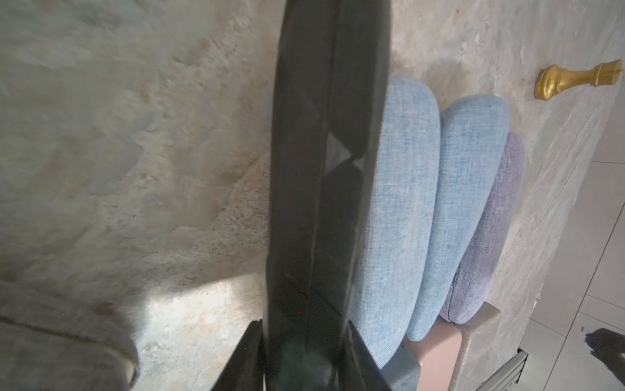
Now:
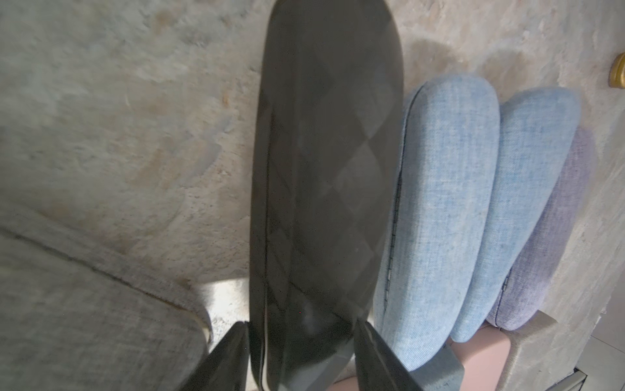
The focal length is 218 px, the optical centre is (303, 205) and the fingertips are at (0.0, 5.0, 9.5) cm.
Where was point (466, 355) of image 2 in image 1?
[422, 353]
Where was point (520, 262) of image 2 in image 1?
[466, 259]
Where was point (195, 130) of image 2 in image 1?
[107, 127]
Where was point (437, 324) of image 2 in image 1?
[392, 327]
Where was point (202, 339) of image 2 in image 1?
[116, 377]
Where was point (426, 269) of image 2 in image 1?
[378, 274]
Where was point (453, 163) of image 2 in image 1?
[399, 166]
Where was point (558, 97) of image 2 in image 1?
[491, 104]
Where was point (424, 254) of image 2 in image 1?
[376, 260]
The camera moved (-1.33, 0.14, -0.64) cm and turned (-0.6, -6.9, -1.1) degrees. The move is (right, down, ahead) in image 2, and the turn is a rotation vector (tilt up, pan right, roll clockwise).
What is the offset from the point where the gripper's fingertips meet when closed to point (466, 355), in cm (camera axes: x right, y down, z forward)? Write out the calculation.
Match in image 1: (422, 353)
Lens distortion: small, but non-square pixels can throw off triangulation
Depth by eye ≈ 16.9 cm
Right of the camera ≈ 12.8 cm
Down from the camera ≈ 10.9 cm
From the fingertips = (right, down, depth) − fingertips = (12.8, 10.9, 16.9) − (0.0, 5.0, 9.5) = (12.8, 5.9, 7.4) cm
Is that point where the fingertips would close? no
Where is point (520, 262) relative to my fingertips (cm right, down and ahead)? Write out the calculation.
Match in image 1: (466, 259)
Lens distortion: small
Without the rotation = (466, 259) rotated by (0.6, 6.9, 1.1) degrees = (509, 266)
Disparity in x = 509 − 520 = -11 px
Pixels from centre = 509 − 303 = 206 px
Depth = (focal length × move right − pixels from centre × move ahead) / disparity = (218 × (-1.33) − 206 × (-0.64)) / (-11) = (-289.94 − (-131.84)) / (-11) = -158.1 / (-11) = 14.4 cm
Right of the camera ≈ 14.4 cm
Down from the camera ≈ 3.5 cm
From the fingertips = (right, down, depth) − fingertips = (14.4, 3.5, 14.4) − (0.0, 5.0, 9.5) = (14.4, -1.5, 4.9) cm
Is that point where the fingertips would close? no
